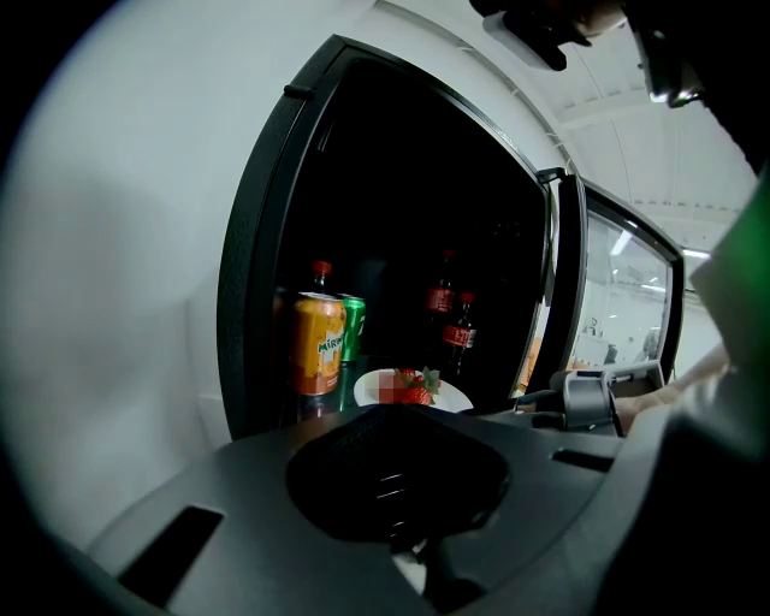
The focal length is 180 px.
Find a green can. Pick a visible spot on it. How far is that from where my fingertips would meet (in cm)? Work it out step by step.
Where the fingertips would meet: at (399, 392), depth ≈ 11.0 cm
Green can: at (354, 304), depth ≈ 29.6 cm
Forward = object depth - fingertip depth = 29.6 - 11.0 = 18.6 cm
Right of the fingertips ≈ -6.3 cm
Down from the fingertips ≈ -6.1 cm
Straight-line distance = √(forward² + right² + down²) = √(18.6² + (-6.3)² + (-6.1)²) = 20.6 cm
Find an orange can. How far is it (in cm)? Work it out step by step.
Position in the image: (319, 315)
Edge pixels: (294, 343), (341, 344)
Size in the image = √((341 - 294)² + (344 - 343)²) = 47 px
Actual size ≈ 5.0 cm
Distance = focal length · actual size / size in the image = 180 · 5.0 / 47 = 19.1 cm
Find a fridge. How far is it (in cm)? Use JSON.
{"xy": [551, 294], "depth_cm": 23.6}
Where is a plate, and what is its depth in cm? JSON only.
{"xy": [450, 398], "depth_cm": 23.3}
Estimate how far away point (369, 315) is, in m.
0.428
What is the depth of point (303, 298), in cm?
18.0
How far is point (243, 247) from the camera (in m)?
0.087
